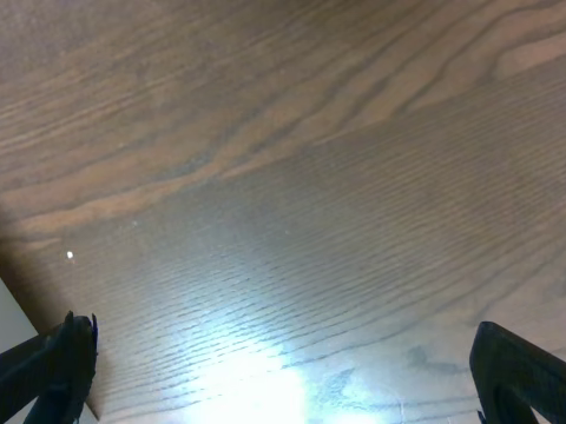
So how far away from us is the surface at (251,348) in this picture?
[A] 51.7cm
[B] 140.1cm
[C] 31.4cm
[D] 85.1cm
Answer:
[C]
Range to the surface at (255,40)?
[A] 28.7cm
[B] 14.3cm
Answer:
[A]
Camera distance of the surface at (203,183)?
[A] 30.0cm
[B] 57.1cm
Answer:
[A]
Let me know whether the surface at (26,250) is farther from the camera than 10cm.
[A] Yes
[B] No
Answer:
[A]
Range to the surface at (68,25)?
[A] 28.8cm
[B] 50.5cm
Answer:
[A]
